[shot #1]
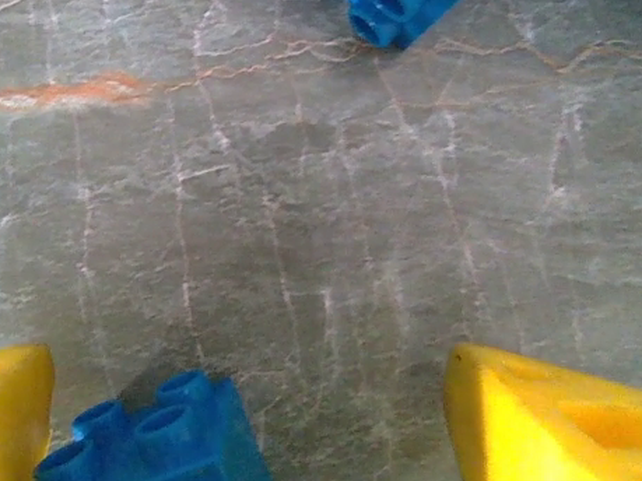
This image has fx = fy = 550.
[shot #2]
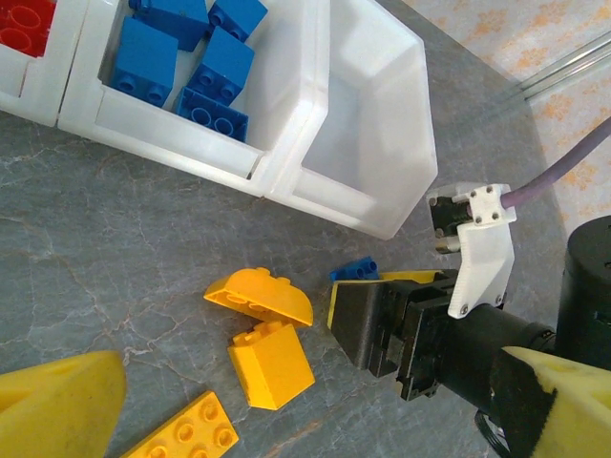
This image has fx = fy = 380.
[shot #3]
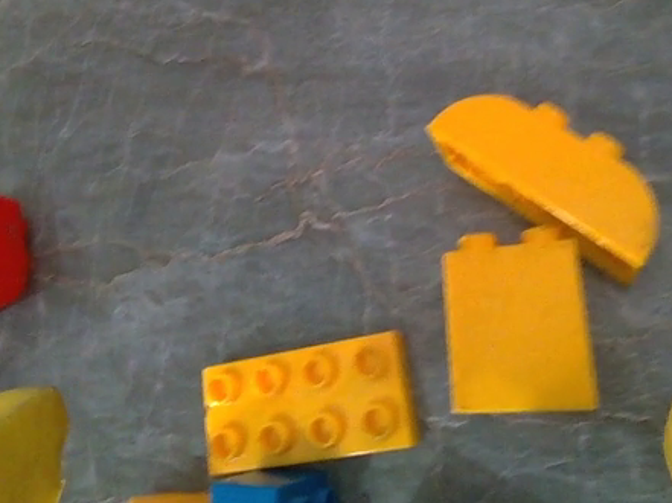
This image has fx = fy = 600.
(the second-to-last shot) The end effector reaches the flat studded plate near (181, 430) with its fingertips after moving 6.5 cm to the left, 10.8 cm down and 6.0 cm forward.
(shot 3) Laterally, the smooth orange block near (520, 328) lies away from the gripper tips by 3.6 cm to the right.
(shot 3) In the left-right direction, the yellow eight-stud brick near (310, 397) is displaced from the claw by 1.7 cm to the left.
